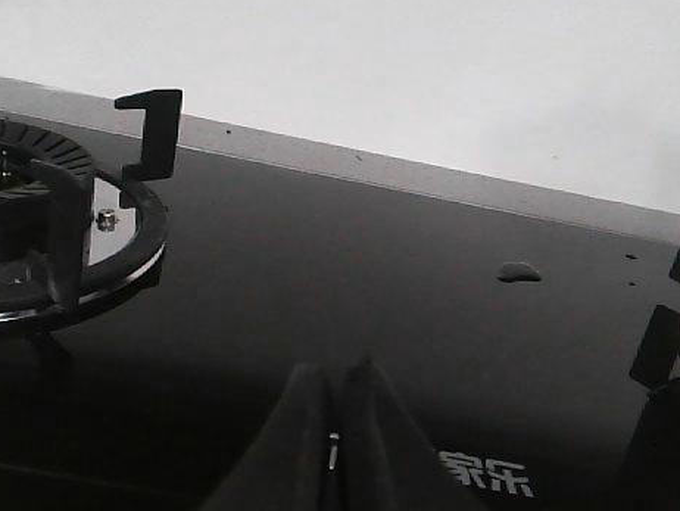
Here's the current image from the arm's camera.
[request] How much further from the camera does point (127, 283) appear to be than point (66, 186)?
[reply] 2.2 in
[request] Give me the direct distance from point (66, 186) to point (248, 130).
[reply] 12.1 in
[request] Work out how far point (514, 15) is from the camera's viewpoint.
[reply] 20.8 in
